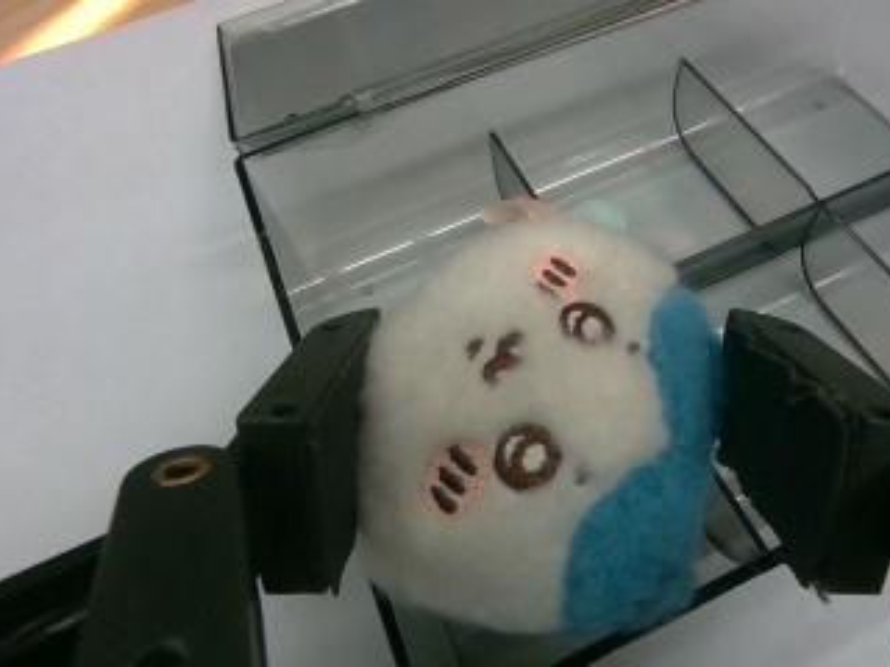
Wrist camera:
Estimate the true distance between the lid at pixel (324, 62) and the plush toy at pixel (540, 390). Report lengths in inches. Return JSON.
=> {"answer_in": 7.7}
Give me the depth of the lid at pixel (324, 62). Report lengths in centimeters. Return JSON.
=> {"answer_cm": 22.1}
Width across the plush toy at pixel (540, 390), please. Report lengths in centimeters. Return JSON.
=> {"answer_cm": 4.6}
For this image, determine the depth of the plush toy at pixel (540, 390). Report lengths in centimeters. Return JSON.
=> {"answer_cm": 7.3}
